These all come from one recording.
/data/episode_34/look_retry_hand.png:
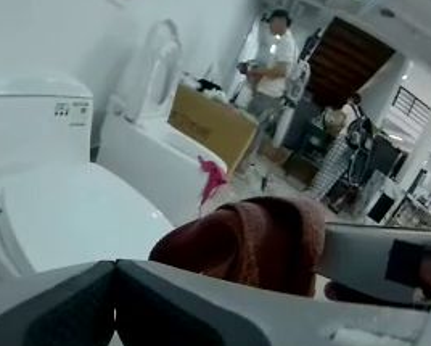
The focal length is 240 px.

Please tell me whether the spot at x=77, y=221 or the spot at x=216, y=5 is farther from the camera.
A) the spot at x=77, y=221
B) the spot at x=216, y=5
B
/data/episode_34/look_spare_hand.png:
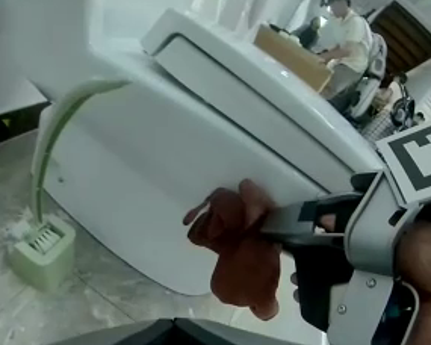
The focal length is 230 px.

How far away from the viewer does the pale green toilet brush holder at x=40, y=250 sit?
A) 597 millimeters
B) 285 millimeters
B
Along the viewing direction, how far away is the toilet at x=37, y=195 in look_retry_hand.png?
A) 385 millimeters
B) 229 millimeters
A
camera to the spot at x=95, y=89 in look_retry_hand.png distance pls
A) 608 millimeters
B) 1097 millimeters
B
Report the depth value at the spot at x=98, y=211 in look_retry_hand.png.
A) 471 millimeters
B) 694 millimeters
A
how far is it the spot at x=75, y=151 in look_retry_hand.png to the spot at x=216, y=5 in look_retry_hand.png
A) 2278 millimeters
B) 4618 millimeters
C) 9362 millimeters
A
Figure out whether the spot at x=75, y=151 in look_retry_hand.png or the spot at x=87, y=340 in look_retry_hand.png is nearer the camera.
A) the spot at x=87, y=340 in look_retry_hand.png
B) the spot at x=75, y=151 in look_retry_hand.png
A
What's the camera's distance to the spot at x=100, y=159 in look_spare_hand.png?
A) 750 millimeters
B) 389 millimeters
B
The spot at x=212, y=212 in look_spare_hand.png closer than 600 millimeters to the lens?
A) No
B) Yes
B
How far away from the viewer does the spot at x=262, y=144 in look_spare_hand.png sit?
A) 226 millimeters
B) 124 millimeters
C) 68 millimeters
A
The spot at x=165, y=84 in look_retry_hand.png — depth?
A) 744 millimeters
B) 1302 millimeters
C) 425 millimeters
B
